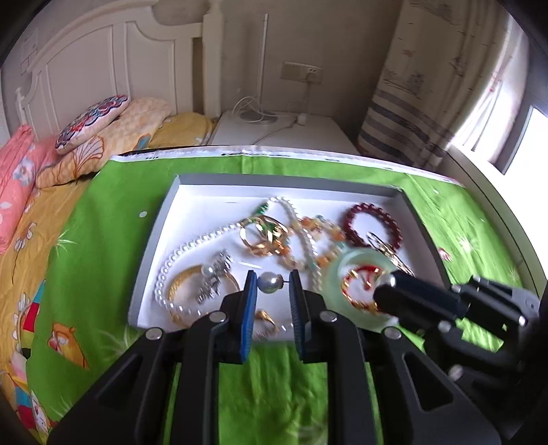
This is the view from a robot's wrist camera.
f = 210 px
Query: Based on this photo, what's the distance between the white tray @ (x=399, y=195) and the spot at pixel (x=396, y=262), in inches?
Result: About 4.1 inches.
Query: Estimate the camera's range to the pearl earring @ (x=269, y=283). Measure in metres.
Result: About 0.118 metres.
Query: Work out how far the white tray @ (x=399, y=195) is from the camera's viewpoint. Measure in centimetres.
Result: About 25.2 centimetres.
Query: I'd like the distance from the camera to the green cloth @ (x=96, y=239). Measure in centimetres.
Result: About 18.0 centimetres.
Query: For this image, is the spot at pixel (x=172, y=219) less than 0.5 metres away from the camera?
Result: Yes.
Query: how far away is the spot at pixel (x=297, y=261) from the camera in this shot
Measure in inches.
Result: About 7.6 inches.
